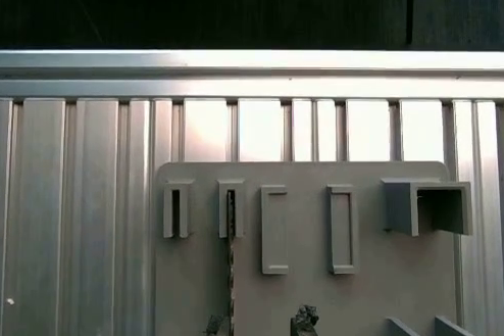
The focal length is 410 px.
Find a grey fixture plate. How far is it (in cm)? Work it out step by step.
Location: (314, 250)
Opposite edges: (156, 276), (454, 273)
Span in the image = √((454 − 156)² + (276 − 273)²) = 298 px
Physical span ≈ 21.0 cm
Distance = focal length × physical span ÷ span in the image = 410 × 21.0 ÷ 298 = 28.9 cm
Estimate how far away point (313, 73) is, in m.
0.300
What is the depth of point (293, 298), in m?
0.280
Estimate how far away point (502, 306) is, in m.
0.288
